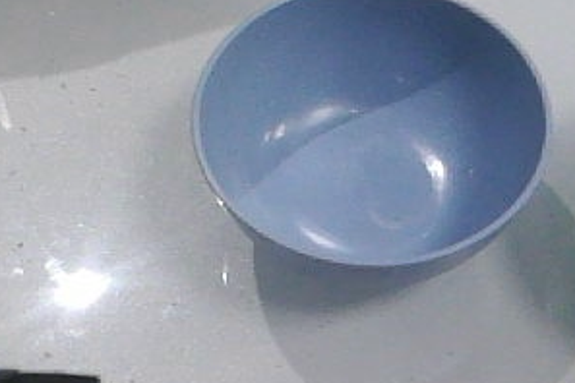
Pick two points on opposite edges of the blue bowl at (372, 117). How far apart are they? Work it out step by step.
Physical span ≈ 13.1 cm
Edges: (194, 125), (546, 125)
Span in the image = 546 − 194 = 352 px
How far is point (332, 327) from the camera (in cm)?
37.0
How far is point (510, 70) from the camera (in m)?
0.38
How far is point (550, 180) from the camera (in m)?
0.41
